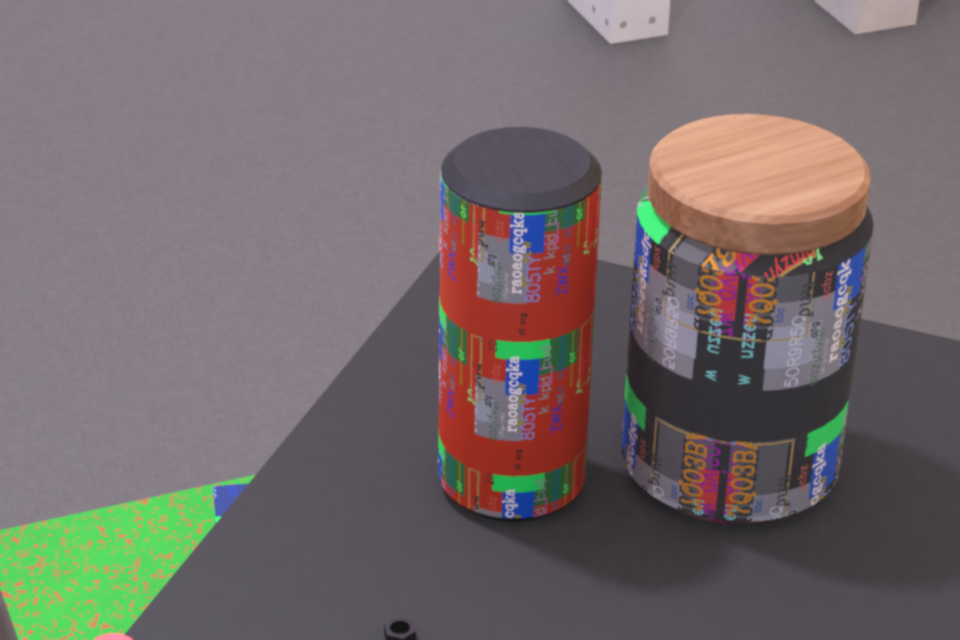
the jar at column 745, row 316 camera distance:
69 cm
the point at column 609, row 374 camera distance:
83 cm
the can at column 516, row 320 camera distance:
70 cm
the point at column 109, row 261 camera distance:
269 cm
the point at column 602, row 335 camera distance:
85 cm
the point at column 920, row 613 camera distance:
71 cm
